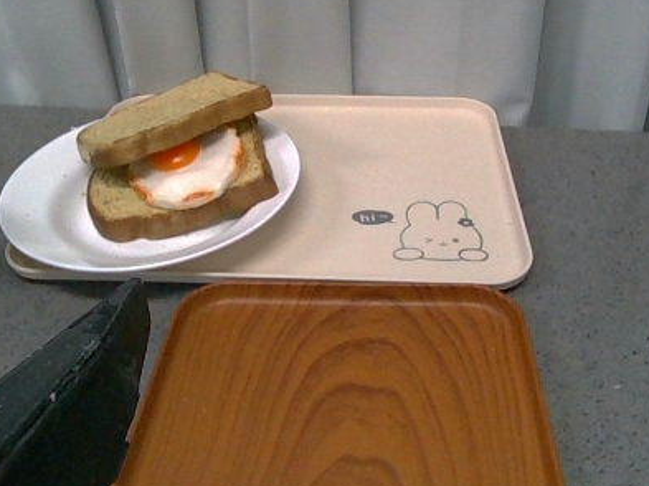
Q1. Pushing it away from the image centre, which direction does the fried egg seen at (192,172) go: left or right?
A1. left

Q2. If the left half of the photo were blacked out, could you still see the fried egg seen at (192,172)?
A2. no

